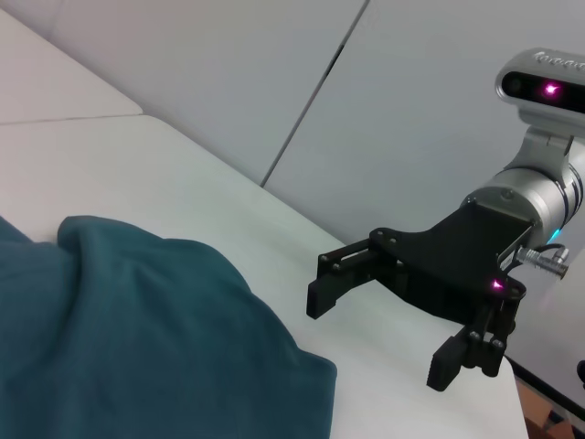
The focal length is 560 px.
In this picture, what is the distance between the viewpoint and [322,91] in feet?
2.406

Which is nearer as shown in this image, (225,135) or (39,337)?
(39,337)

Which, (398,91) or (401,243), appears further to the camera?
(398,91)

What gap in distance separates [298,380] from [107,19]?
2.055ft

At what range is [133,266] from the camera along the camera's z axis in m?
0.348

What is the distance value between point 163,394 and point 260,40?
0.551 m

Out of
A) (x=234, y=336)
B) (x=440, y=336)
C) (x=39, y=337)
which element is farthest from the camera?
(x=440, y=336)

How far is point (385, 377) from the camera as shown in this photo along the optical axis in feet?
1.655

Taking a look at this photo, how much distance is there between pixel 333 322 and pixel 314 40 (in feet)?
1.239

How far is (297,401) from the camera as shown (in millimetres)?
377

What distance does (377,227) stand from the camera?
0.757 m

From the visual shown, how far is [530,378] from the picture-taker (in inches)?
29.77

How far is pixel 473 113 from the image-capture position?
2.258 ft

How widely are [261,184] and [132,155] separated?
0.213 metres

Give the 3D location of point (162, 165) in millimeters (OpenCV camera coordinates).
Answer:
(-145, -68, 652)

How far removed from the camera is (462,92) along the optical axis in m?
0.686

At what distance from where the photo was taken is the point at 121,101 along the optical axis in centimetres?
76.3

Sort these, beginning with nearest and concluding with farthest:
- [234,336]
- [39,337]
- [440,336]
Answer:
[39,337], [234,336], [440,336]

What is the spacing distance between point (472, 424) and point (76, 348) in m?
0.379

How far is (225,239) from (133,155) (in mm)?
153

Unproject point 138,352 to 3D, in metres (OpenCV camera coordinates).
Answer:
(-0.082, 0.072, 0.311)

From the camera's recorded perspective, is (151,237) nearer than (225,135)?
Yes

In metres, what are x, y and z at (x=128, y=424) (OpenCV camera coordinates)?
(-0.076, 0.097, 0.270)
